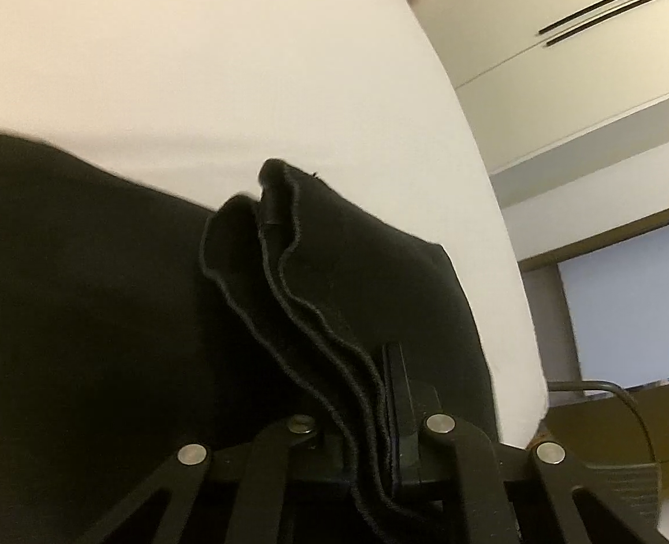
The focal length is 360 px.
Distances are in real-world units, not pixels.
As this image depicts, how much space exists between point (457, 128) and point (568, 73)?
110.4 cm

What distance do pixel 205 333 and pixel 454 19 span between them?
1.899m

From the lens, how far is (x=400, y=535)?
7.4 centimetres

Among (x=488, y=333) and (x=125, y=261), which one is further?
(x=488, y=333)

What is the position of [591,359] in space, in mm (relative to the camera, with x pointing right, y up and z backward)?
(1825, -639, -2067)

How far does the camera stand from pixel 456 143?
0.561m

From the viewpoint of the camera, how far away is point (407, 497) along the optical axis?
69mm

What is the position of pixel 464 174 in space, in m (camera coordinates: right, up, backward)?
(0.206, 0.158, -0.540)

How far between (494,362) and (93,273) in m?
0.445

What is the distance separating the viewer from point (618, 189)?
4.922 feet

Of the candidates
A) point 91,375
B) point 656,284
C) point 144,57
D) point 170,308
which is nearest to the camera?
point 91,375

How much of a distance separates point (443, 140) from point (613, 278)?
2.148 m

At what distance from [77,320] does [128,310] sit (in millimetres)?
26

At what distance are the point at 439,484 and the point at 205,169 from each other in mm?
235

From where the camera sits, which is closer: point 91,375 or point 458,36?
point 91,375

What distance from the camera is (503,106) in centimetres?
136.6

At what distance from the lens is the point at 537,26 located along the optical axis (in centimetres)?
116.1

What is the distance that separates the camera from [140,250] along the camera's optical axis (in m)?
0.155

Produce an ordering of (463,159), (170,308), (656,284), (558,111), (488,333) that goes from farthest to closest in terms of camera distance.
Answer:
1. (656,284)
2. (558,111)
3. (463,159)
4. (488,333)
5. (170,308)

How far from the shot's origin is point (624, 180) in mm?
1457

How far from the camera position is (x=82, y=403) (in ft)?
0.382

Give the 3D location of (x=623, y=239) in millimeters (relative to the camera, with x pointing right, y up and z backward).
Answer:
(1680, 193, -1622)
